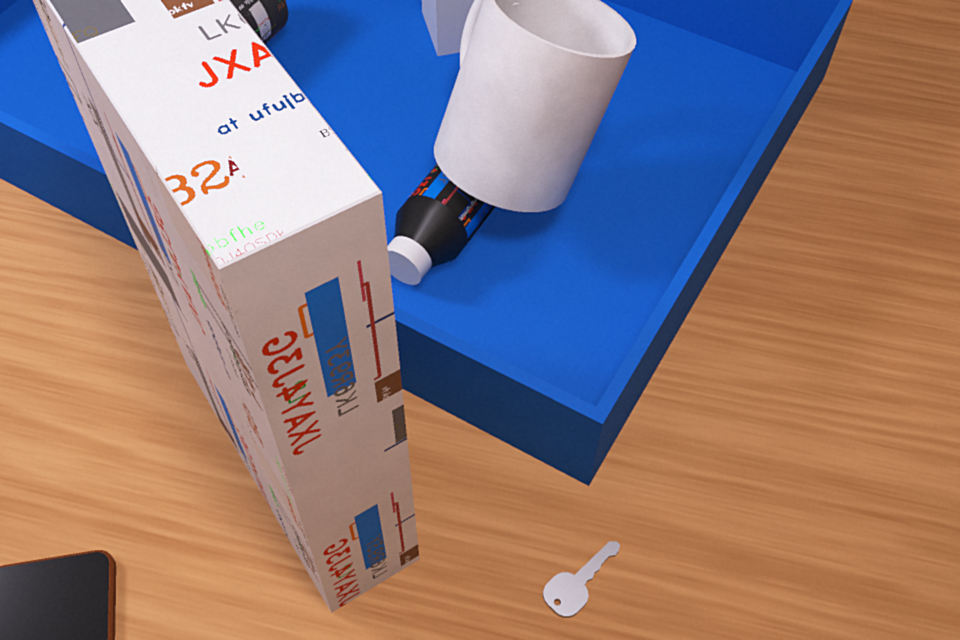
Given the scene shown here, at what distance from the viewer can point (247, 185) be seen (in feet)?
1.061

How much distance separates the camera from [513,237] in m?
0.703

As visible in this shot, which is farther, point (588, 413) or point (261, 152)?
point (588, 413)

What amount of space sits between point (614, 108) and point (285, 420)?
466 mm

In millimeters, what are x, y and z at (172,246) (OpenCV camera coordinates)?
(-116, -28, 390)

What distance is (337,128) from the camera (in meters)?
0.759

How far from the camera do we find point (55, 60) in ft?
2.617

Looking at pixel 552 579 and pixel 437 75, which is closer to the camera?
pixel 552 579

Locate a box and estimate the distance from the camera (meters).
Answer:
(257, 266), 0.315 meters

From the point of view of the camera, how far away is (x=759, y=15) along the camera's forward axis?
2.556 ft

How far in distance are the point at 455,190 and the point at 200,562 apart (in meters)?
0.273

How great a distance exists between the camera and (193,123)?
13.33 inches

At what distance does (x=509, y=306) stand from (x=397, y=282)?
0.248 feet

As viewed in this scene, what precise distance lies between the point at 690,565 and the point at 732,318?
17.3cm

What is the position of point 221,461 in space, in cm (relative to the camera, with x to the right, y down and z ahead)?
(-15.2, 8.3, 60.9)

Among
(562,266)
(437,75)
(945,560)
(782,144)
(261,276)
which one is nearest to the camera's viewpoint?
(261,276)

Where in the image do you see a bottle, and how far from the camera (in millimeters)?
[433,226], 651 millimeters

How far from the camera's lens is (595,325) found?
663 mm

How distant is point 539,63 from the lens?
0.571 metres
